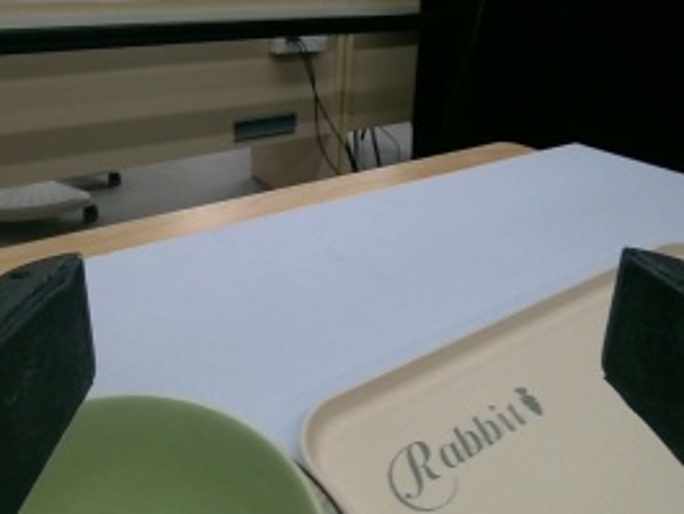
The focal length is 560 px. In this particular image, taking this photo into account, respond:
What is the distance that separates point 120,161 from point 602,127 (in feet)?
3.487

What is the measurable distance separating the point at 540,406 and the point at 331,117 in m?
1.404

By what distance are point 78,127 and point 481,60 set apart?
939 mm

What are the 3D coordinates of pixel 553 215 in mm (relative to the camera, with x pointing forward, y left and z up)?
(518, -187, 37)

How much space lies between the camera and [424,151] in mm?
1518

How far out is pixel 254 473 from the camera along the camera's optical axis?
6.65 inches

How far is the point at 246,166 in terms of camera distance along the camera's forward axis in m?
2.170

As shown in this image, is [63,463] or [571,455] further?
[571,455]

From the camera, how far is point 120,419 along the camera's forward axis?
17.1 cm

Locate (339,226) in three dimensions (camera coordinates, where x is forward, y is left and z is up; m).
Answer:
(0.471, 0.003, 0.026)

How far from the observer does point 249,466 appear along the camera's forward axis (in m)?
0.170

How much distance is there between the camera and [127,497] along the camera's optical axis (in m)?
0.176

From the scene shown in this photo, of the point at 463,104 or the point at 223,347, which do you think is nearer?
the point at 223,347

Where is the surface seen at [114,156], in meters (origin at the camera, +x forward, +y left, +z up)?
(1.294, 0.549, 0.243)

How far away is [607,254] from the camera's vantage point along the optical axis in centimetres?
45.6

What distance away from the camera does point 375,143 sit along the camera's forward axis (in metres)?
1.830

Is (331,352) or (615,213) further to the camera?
(615,213)

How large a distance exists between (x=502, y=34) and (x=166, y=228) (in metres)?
1.056

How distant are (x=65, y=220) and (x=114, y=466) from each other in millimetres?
1673

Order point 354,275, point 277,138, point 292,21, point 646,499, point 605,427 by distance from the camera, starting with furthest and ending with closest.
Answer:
point 277,138
point 292,21
point 354,275
point 605,427
point 646,499

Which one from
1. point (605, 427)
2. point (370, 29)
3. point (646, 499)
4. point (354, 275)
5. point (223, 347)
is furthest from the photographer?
point (370, 29)

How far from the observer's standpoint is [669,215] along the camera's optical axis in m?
0.533

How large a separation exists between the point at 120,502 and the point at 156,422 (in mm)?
29
